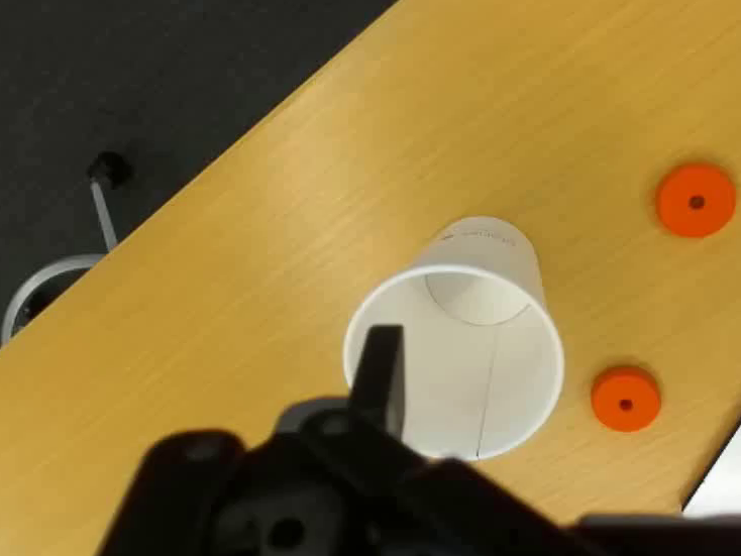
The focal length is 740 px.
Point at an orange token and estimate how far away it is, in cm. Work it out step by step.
Pixel: (697, 189)
Edge pixels: (656, 200), (735, 200)
Size in pixels = 735 − 656 = 79 px
Real size ≈ 3.7 cm
Depth = focal length × real size ÷ size in pixels = 740 × 3.7 ÷ 79 = 34.7 cm
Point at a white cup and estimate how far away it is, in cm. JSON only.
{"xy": [463, 300], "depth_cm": 40.0}
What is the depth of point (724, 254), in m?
0.371
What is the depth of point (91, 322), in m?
0.444
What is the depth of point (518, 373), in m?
0.354
